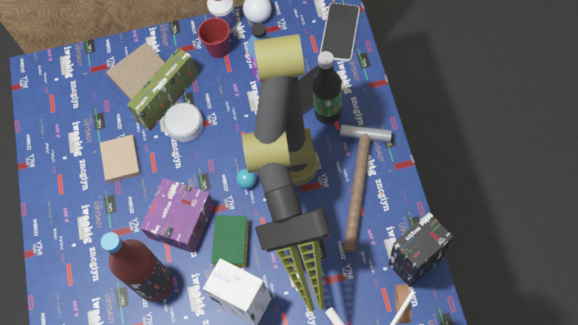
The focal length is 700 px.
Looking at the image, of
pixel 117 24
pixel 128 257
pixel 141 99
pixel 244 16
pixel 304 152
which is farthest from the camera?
pixel 117 24

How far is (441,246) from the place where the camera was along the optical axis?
4.158ft

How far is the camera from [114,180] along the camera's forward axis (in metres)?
1.53

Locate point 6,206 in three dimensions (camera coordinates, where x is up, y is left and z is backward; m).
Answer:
(-0.144, 0.927, -2.322)

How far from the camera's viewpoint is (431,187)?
2242mm

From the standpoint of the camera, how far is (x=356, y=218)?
143.7 cm

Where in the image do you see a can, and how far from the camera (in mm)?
[183,121], 1541 mm

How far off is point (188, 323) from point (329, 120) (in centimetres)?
52.3

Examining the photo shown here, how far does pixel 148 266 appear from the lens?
1261mm

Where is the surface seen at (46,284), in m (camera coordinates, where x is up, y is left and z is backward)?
(-0.251, 0.500, -1.455)

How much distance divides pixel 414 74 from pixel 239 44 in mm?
937

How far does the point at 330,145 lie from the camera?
1.53m

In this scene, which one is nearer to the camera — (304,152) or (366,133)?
(304,152)

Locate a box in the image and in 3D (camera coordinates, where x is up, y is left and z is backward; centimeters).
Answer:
(120, 159), at (0.7, 36.7, -153.1)

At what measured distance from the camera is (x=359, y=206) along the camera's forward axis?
1449 millimetres

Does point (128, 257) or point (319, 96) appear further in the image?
point (319, 96)

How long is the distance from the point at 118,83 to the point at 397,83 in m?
1.11

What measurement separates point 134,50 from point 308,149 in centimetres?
51.8

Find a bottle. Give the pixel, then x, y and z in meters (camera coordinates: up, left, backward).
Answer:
(327, 90), at (0.146, -0.078, -1.418)

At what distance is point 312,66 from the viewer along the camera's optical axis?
1.61 m
